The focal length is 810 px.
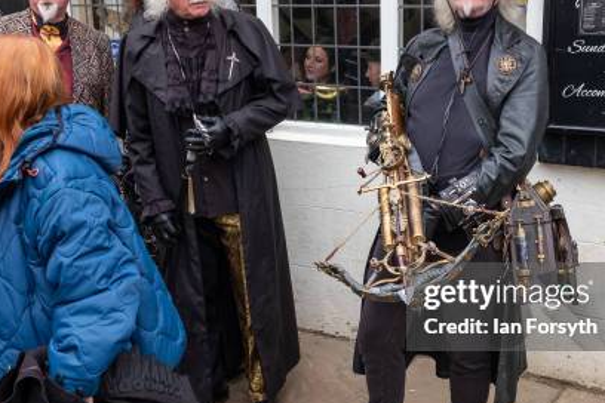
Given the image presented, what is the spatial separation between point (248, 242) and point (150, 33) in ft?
3.15

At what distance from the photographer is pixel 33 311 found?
213cm

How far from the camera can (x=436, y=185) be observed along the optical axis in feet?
9.32

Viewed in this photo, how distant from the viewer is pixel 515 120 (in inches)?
106

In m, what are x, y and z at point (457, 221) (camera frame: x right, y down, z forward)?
(0.53, 0.07, 2.74)

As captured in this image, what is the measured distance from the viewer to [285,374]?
3741 millimetres

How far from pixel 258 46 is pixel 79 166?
4.77ft

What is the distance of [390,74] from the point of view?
121 inches

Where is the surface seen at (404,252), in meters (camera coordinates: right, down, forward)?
(0.33, 0.17, 2.65)

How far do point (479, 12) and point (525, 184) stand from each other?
0.62 meters

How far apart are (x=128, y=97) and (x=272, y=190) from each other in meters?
0.73

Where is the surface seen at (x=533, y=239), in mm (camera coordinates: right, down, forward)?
(790, 130, 2760)

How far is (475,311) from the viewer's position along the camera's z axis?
2917 mm

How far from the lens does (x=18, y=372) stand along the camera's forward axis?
2015mm

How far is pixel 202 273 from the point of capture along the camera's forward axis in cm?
363

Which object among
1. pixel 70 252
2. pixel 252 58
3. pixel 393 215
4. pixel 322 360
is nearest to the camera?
pixel 70 252

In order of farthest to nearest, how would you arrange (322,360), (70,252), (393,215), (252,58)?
1. (322,360)
2. (252,58)
3. (393,215)
4. (70,252)

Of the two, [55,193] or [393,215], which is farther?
[393,215]

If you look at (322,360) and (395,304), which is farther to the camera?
(322,360)

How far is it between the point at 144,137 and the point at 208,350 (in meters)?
0.99

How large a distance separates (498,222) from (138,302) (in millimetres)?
1231

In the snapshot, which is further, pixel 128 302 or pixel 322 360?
pixel 322 360

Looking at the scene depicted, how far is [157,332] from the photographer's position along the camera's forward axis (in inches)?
87.7
